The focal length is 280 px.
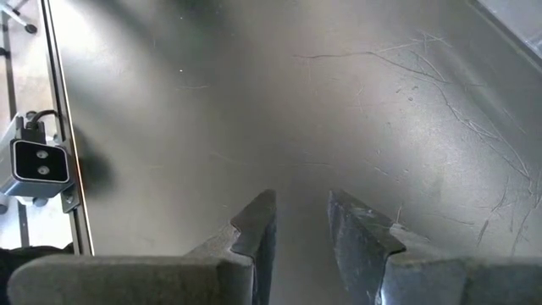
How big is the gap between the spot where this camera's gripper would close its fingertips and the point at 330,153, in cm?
8.5

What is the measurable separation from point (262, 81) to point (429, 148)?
13.0 cm

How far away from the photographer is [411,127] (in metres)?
0.172

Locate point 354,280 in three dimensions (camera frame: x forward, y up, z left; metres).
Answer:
(0.078, -0.036, -0.023)

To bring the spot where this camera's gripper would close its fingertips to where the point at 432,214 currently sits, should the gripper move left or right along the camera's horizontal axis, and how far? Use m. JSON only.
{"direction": "right", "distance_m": 0.080}

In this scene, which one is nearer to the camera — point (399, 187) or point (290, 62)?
point (399, 187)

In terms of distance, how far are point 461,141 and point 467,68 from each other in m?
0.047

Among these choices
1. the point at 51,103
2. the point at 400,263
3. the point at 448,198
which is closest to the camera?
the point at 400,263

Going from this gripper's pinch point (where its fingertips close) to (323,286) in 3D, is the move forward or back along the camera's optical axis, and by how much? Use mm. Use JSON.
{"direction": "forward", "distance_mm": 61}

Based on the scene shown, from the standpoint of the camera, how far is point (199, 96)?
0.797 feet

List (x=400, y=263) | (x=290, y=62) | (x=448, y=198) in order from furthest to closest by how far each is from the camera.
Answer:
(x=290, y=62) > (x=448, y=198) > (x=400, y=263)

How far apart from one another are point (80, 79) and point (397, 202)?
35.5 centimetres

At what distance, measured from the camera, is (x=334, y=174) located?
18.3 cm

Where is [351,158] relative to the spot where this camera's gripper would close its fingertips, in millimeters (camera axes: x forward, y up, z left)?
(73, 16, -40)

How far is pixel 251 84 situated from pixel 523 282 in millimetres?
210

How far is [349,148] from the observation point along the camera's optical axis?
184 mm

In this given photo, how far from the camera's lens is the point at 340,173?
182 mm

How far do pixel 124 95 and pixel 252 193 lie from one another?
184 millimetres

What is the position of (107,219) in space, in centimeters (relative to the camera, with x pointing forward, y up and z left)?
(25.1, -5.9, 15.4)

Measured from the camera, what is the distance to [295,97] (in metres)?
0.207

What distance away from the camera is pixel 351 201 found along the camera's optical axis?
9.3cm

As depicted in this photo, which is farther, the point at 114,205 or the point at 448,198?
the point at 114,205

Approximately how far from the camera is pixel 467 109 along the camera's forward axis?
0.163m

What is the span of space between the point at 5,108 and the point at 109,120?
2.355 meters

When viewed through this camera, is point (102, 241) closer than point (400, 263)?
No

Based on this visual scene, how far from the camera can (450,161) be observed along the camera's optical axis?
0.160 metres

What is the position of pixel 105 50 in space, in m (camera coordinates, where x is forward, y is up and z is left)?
(0.311, 0.120, 0.194)
